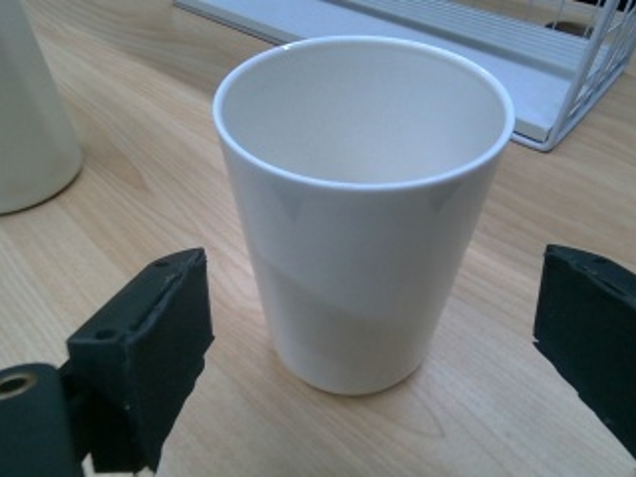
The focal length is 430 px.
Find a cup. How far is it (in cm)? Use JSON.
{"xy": [362, 199], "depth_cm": 8.4}
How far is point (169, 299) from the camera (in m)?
0.075
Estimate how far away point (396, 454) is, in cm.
14.6
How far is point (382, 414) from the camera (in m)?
0.155
